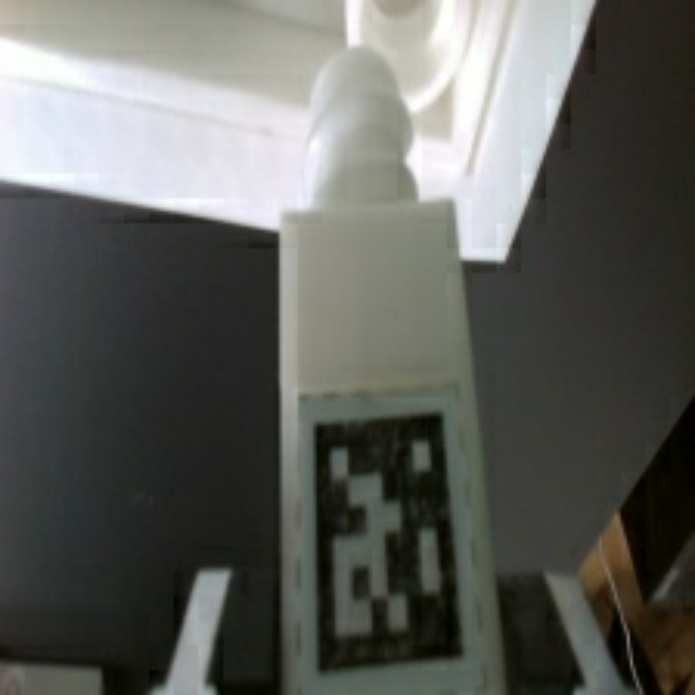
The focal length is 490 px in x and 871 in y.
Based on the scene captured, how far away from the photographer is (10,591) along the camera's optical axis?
0.962 feet

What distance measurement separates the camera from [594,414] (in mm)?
256

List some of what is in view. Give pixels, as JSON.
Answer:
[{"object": "leg", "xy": [380, 342]}]

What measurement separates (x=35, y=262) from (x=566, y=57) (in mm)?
189

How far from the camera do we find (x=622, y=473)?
0.931 ft

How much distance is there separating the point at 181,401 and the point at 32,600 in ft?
0.508

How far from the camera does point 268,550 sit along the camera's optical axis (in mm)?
292

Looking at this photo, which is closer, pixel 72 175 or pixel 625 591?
pixel 72 175

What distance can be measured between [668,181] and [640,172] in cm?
1.4

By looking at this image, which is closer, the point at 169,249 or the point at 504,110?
the point at 504,110

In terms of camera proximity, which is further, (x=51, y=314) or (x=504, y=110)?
(x=51, y=314)

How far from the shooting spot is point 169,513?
10.54 inches

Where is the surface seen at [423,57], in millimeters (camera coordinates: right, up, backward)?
(20, 45, -138)

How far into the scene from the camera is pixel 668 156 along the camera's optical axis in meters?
0.187

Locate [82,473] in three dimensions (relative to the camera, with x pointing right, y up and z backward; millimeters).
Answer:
(-135, -37, -247)

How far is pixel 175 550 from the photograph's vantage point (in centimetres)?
28.5

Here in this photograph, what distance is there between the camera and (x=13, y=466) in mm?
241

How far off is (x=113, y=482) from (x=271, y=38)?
174mm
